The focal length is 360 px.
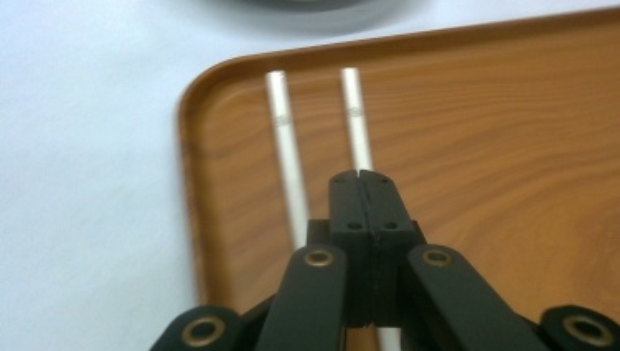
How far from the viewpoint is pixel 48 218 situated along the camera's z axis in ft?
0.442

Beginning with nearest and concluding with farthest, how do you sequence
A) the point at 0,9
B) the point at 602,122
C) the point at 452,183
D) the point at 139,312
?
the point at 139,312 < the point at 452,183 < the point at 602,122 < the point at 0,9

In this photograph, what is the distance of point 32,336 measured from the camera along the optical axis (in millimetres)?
114

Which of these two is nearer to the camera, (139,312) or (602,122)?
(139,312)

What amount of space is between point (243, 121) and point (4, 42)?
134 mm

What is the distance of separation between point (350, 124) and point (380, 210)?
83mm

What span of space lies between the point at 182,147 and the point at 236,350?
98 millimetres

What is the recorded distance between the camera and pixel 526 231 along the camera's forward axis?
0.446 ft

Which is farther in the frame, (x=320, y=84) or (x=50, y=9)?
(x=50, y=9)

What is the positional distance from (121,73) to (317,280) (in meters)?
0.162

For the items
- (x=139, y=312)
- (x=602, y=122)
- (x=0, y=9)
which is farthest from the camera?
(x=0, y=9)

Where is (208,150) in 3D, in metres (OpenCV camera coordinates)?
(-0.041, -0.010, 0.149)

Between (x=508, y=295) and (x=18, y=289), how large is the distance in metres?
0.166

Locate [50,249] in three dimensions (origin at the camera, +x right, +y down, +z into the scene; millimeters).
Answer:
(-91, 26, 129)

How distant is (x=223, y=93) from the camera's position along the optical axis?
164 mm

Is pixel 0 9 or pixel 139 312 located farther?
pixel 0 9

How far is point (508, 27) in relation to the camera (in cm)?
19.3

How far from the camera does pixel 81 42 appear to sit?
0.188 m

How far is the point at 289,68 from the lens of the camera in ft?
0.563

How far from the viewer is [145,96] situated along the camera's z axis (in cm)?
16.9

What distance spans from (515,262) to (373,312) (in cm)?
8.1

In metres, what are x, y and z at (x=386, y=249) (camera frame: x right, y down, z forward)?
(0.016, 0.016, 0.074)

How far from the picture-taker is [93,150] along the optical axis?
0.152 m
